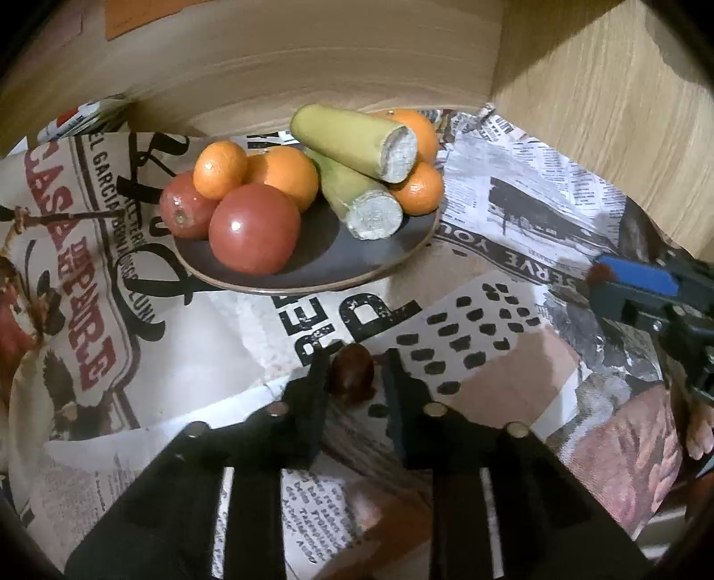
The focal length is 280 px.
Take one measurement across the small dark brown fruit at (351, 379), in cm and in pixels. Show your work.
Actual size ≈ 2.8 cm
Endpoints: (351, 343), (351, 407)
Apparent size = 407 − 343 = 64 px
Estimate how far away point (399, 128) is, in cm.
12.7
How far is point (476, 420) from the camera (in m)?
0.104
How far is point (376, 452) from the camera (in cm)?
9.8
